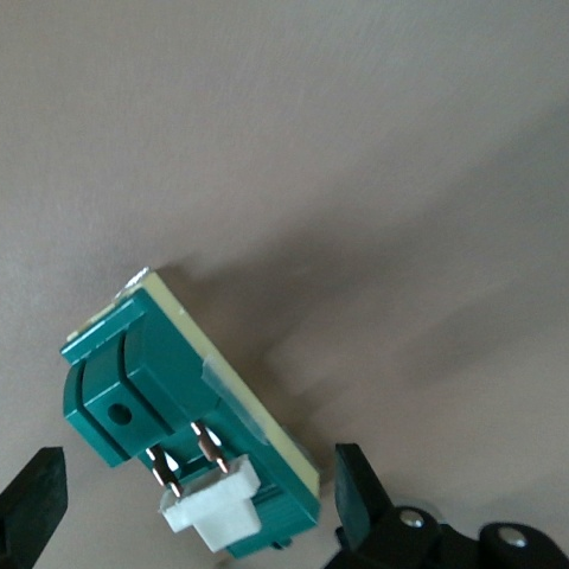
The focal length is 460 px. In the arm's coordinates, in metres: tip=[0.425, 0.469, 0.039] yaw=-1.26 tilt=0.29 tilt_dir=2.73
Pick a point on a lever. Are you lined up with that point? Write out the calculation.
Lever: pixel (211, 510)
Going straight down, the gripper lands at: (202, 451)
Error right in the image ≈ 0.004 m
Error up in the image ≈ -0.020 m
Image right, in the arm's axes = (cos(yaw), sin(yaw)) = (cos(-1.26), sin(-1.26)) = (0.306, -0.952)
Image up, in the arm's axes = (-sin(yaw), cos(yaw)) = (0.952, 0.306)
Move = error right * image right + error up * image up = 0.004 * (0.306, -0.952) + (-0.020) * (0.952, 0.306) = (-0.018, -0.010) m
Goal = tip + move = (0.425, 0.469) + (-0.018, -0.010) = (0.407, 0.459) m
Distance to move = sqrt((-0.018)^2 + (-0.010)^2) = 0.021 m
Lined up (within 0.02 m)? 0.021 >= 0.02, so no
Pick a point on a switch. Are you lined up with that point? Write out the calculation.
Switch: pixel (160, 376)
Going straight down, the gripper lands at: (202, 451)
Error right in the image ≈ -0.013 m
Error up in the image ≈ 0.032 m
Image right, in the arm's axes = (cos(yaw), sin(yaw)) = (cos(-1.26), sin(-1.26)) = (0.306, -0.952)
Image up, in the arm's axes = (-sin(yaw), cos(yaw)) = (0.952, 0.306)
Move = error right * image right + error up * image up = -0.013 * (0.306, -0.952) + 0.032 * (0.952, 0.306) = (0.026, 0.022) m
Goal = tip + move = (0.425, 0.469) + (0.026, 0.022) = (0.451, 0.491) m
Distance to move = sqrt(0.026^2 + 0.022^2) = 0.034 m
Lined up (within 0.02 m)? 0.034 >= 0.02, so no
